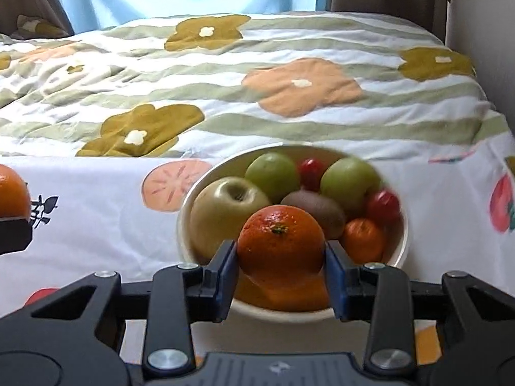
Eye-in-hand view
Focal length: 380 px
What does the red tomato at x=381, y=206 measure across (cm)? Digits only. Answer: 2.9
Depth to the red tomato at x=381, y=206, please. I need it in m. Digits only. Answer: 0.313
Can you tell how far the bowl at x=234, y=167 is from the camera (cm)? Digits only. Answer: 38.4
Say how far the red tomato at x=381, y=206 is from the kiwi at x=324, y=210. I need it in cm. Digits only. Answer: 5.1
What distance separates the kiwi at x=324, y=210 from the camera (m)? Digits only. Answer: 0.302
